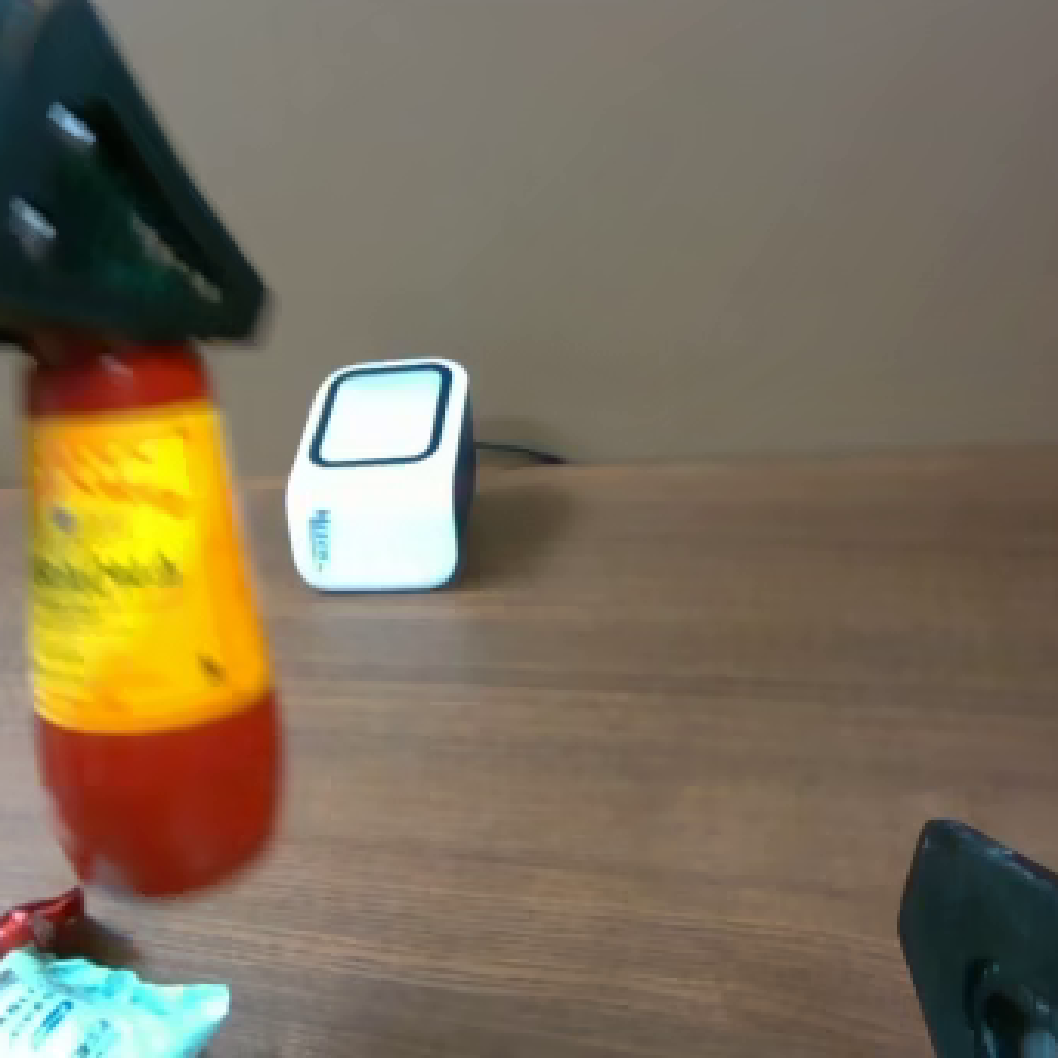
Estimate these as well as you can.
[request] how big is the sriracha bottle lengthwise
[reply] 4.6 inches
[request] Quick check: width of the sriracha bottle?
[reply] 1.8 inches
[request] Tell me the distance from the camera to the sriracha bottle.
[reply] 8.1 inches
